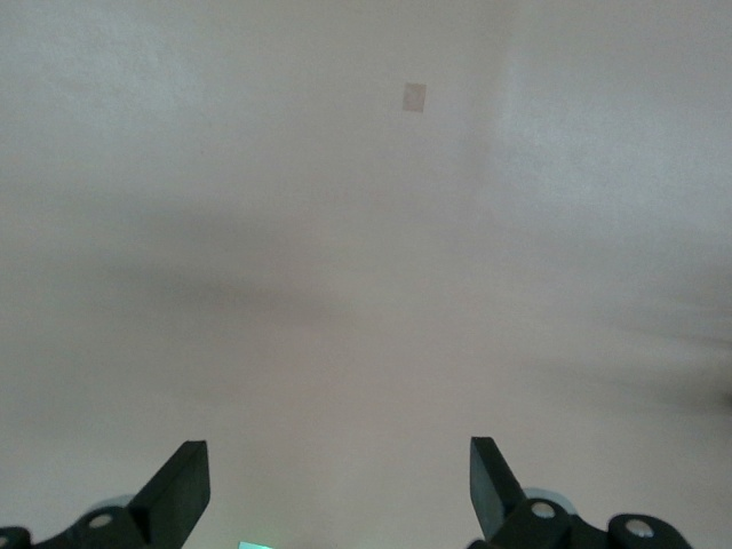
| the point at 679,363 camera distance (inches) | 21.8 |
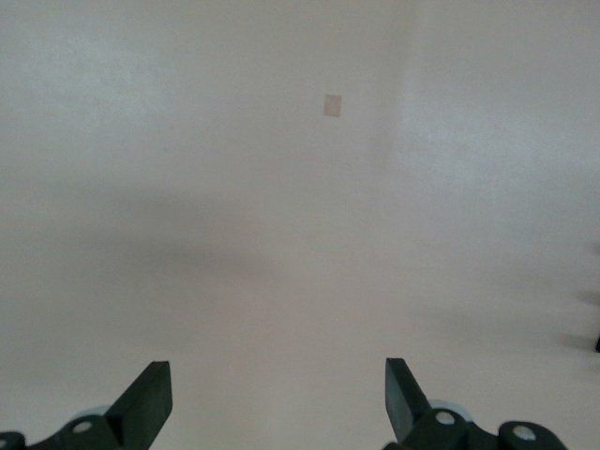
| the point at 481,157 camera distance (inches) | 20.6 |
